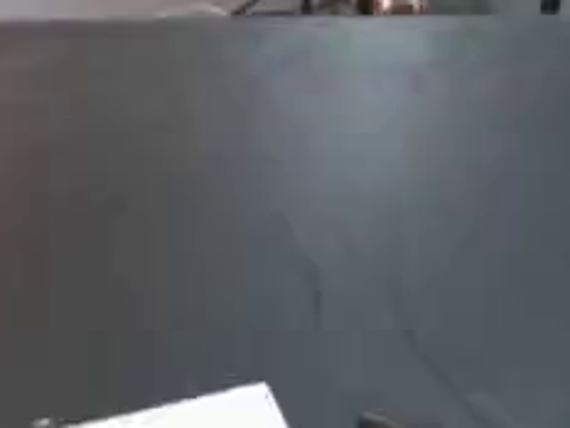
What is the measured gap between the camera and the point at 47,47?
0.45 m

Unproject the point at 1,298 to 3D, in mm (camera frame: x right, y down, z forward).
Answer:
(-101, 30, 275)

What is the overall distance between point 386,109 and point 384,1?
7.677 feet

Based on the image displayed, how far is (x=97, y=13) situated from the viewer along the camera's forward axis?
2696 mm

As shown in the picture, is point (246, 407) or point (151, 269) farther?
point (151, 269)

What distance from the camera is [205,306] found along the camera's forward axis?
0.909ft

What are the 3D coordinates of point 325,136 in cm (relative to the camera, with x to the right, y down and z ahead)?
(1.7, -3.5, 37.3)

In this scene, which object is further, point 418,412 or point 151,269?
point 151,269

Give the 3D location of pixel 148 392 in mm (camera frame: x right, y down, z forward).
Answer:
(-43, 55, 244)

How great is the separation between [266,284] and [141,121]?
0.13 metres

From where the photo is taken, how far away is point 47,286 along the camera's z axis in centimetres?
28.2

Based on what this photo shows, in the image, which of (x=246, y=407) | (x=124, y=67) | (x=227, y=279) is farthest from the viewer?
(x=124, y=67)

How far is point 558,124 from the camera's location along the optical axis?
0.39m

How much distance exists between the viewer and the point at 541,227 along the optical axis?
32.3 centimetres

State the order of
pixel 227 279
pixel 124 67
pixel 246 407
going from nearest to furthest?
pixel 246 407 < pixel 227 279 < pixel 124 67

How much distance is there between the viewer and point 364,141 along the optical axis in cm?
37.0

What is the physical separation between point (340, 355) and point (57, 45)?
0.912 feet

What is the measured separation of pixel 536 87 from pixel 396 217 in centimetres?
13.7

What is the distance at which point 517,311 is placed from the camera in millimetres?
284

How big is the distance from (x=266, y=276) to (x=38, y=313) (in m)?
0.08

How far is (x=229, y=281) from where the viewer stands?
28.7 centimetres

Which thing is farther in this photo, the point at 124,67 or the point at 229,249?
the point at 124,67

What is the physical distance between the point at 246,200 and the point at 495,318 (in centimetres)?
10.7
